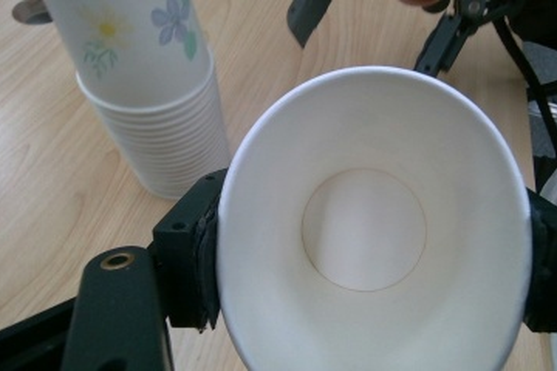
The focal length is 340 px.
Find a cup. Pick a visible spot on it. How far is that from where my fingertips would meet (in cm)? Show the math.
Where the fingertips would meet: pixel (349, 205), depth ≈ 11.2 cm
Cup: pixel (369, 232), depth ≈ 11.6 cm
Forward = object depth - fingertip depth = 11.6 - 11.2 = 0.4 cm
Right of the fingertips ≈ 0.7 cm
Down from the fingertips ≈ 1.0 cm
Straight-line distance = √(forward² + right² + down²) = √(0.4² + 0.7² + 1.0²) = 1.3 cm
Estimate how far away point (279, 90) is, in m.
0.322
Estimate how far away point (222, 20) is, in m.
0.368
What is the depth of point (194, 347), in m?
0.201
